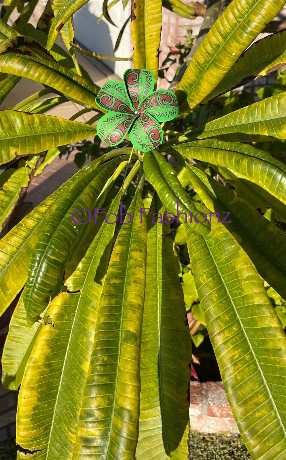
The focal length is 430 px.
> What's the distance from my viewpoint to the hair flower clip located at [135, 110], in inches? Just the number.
23.6
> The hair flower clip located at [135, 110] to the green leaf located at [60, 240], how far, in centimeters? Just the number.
22.8
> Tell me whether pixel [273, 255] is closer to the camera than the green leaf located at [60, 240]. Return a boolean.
False
